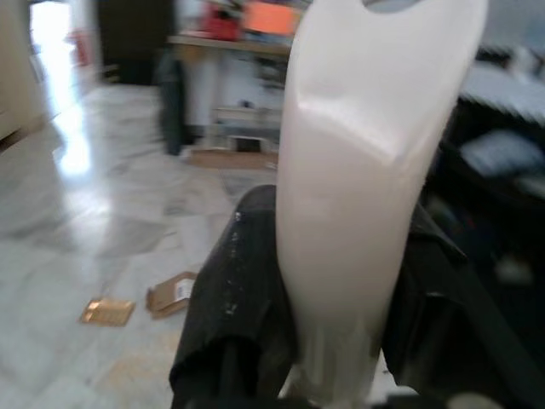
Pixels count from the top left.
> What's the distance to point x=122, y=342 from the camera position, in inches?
37.2 inches
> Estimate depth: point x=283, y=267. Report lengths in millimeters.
73 millimeters
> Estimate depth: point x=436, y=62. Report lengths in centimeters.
8.4 centimeters
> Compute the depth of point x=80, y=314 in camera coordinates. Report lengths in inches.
39.7 inches
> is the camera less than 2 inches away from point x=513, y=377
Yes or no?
No
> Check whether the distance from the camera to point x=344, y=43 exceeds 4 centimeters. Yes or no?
Yes
